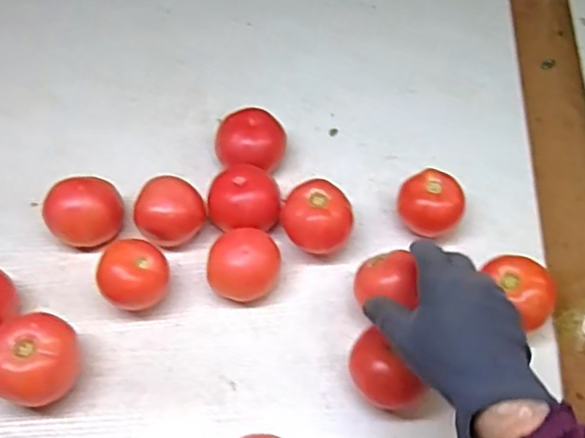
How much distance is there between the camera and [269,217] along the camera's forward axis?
0.549 m

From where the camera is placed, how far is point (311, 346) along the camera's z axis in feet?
1.656

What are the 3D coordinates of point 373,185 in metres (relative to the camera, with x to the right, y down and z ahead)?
(0.087, -0.036, 0.610)

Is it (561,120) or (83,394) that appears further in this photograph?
(561,120)

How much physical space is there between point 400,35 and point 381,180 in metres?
0.256

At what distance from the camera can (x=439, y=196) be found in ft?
1.757

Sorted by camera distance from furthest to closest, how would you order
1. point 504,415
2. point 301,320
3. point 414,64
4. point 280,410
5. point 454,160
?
point 414,64 > point 454,160 > point 301,320 > point 280,410 > point 504,415

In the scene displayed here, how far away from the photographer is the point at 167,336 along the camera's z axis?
51.7 centimetres

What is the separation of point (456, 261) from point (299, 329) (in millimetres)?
168

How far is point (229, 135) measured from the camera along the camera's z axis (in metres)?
0.592

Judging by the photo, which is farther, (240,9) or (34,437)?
(240,9)

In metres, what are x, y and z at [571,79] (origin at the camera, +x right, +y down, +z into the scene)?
(0.341, -0.171, 0.681)

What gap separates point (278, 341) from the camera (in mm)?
506

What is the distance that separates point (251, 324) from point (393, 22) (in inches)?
18.80

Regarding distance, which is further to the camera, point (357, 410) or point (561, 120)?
point (561, 120)

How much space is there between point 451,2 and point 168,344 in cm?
60.3

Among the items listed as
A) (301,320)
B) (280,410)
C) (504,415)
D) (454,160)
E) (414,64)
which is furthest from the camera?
(414,64)

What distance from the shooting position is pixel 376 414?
46.8 centimetres

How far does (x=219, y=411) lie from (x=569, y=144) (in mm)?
456

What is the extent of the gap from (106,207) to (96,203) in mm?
10

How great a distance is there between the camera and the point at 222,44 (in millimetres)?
744

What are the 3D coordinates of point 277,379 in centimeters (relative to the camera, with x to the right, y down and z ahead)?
(-1.2, 13.7, 48.5)

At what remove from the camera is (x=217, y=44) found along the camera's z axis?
744 millimetres
